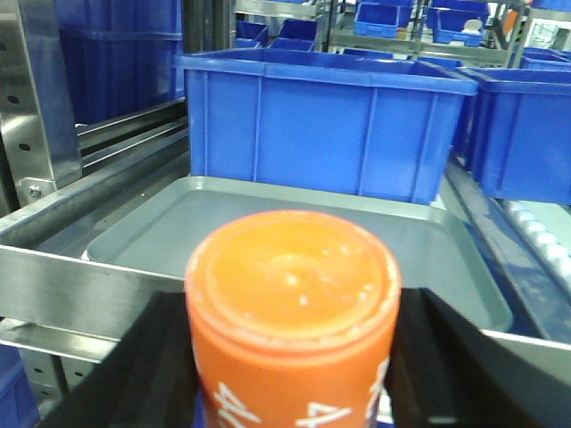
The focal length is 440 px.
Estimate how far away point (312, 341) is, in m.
0.08
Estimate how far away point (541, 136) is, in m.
0.65
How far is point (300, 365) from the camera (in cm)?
8.1
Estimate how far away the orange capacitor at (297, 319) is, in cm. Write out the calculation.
Actual size ≈ 4.3 cm
Edges: (188, 319), (396, 319)
Size in the image = 396 - 188 = 208 px
Distance from the camera = focal length * actual size / size in the image = 440 * 4.3 / 208 = 9.1 cm
